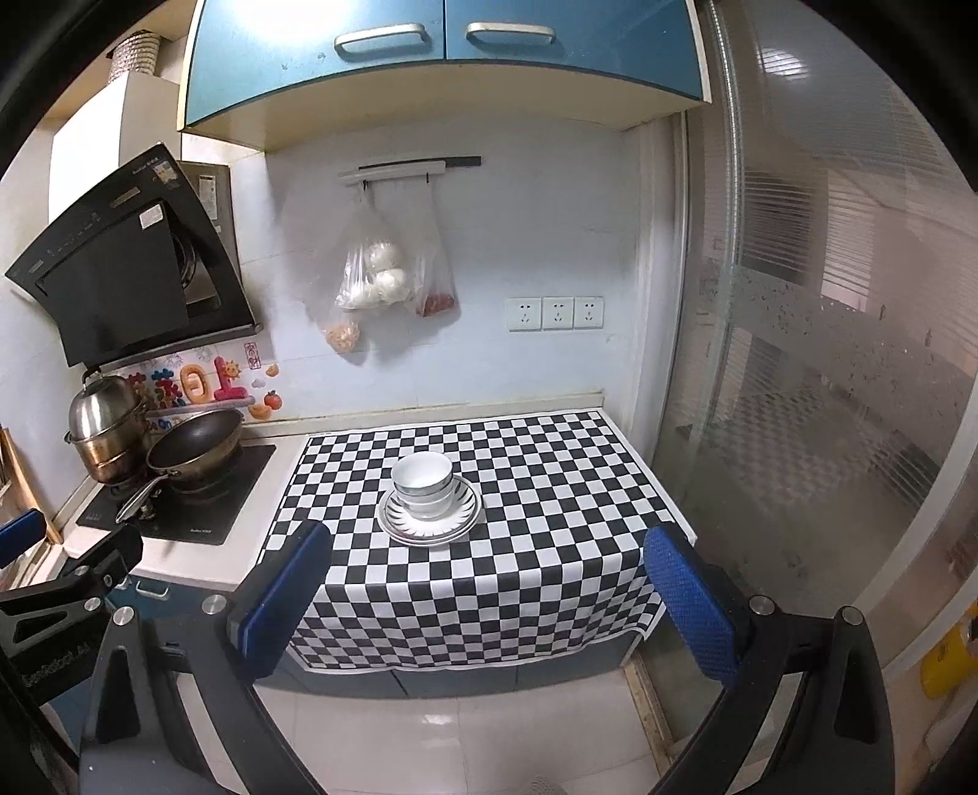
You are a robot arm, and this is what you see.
Quick check: width of the white bowl at (x=419, y=473)?
[A] 21.2 centimetres [B] 10.4 centimetres [C] 5.1 centimetres
B
